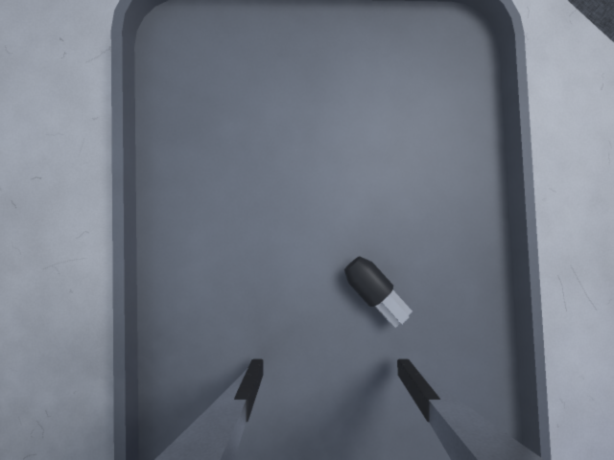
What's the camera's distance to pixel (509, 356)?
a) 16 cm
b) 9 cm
a) 16 cm
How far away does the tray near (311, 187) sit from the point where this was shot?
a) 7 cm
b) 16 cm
b) 16 cm
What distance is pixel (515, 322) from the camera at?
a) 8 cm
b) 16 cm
b) 16 cm
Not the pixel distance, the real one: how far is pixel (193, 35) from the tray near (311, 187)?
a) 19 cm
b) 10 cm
b) 10 cm
